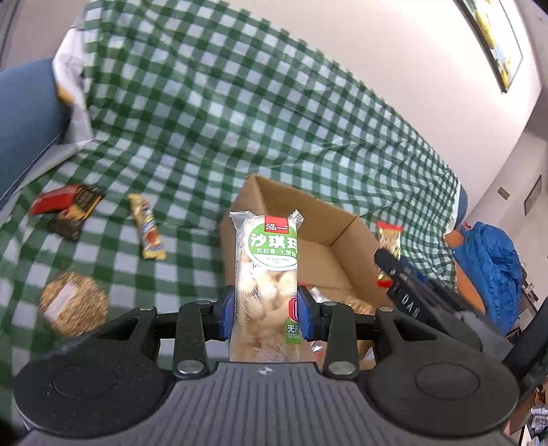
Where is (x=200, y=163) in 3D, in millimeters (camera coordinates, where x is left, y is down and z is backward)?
(183, -150, -616)

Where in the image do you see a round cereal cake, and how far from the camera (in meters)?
(73, 303), 0.201 meters

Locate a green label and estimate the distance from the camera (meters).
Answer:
(273, 243), 0.162 meters

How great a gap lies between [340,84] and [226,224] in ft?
1.820

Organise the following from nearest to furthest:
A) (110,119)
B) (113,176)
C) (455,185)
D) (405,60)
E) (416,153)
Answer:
(113,176), (110,119), (405,60), (416,153), (455,185)

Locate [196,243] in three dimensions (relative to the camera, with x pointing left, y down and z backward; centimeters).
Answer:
(13.6, 3.5, -43.5)

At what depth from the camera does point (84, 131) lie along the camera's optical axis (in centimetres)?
36.3

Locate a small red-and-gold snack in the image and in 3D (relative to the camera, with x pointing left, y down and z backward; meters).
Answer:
(389, 237), at (-0.114, 0.014, -0.237)

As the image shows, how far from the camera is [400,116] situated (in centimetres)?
83.3

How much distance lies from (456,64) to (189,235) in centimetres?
136.3

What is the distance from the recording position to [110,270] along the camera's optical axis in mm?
294

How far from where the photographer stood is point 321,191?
0.731 metres

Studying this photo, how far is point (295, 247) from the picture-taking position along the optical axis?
0.539ft

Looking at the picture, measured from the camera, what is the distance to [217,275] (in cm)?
40.3

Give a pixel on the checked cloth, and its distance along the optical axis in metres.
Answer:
[205, 136], 0.578 metres

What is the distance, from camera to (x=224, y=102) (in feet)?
1.896

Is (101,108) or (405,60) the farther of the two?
(405,60)

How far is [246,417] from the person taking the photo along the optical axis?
0.139 ft

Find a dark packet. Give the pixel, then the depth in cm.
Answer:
(68, 212), 28.9 cm

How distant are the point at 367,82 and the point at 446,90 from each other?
534 millimetres

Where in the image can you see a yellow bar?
(148, 227)

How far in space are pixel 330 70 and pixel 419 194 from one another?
2.243 ft

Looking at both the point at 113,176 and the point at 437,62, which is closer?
the point at 113,176
